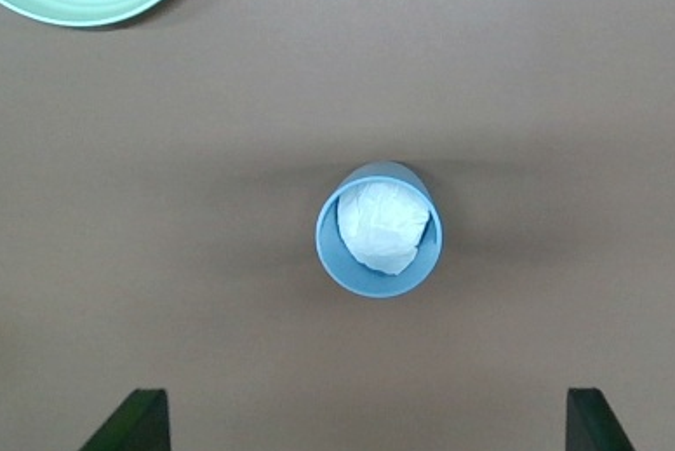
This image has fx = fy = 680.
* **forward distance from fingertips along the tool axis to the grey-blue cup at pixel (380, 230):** 11.8 inches
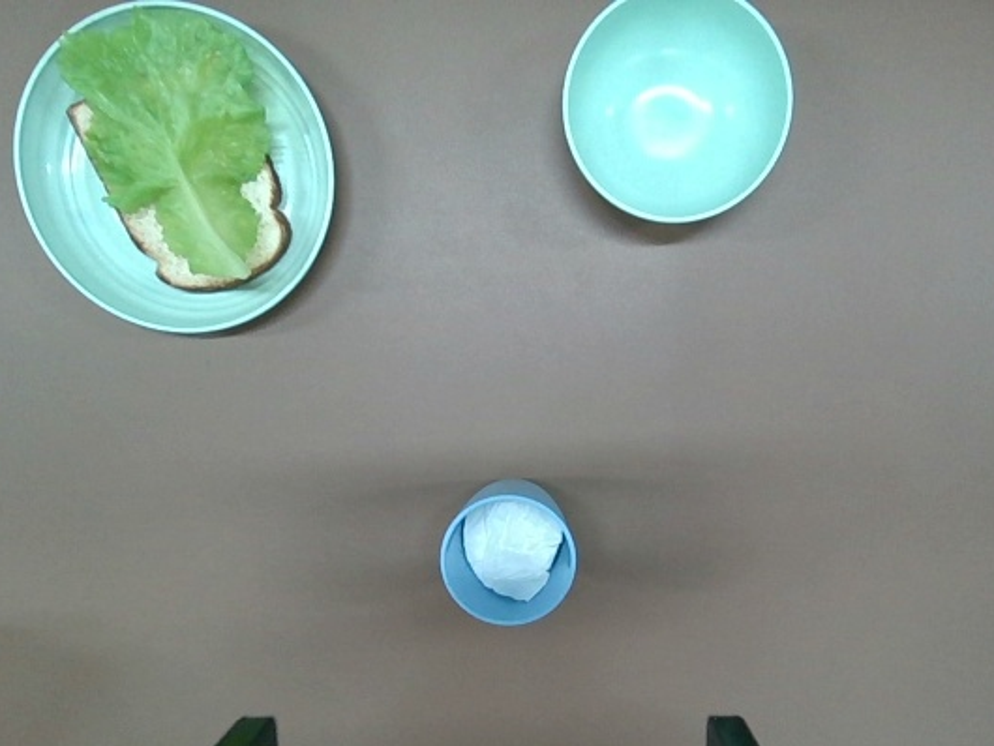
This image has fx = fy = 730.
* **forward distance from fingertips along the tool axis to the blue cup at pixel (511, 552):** 11.9 inches
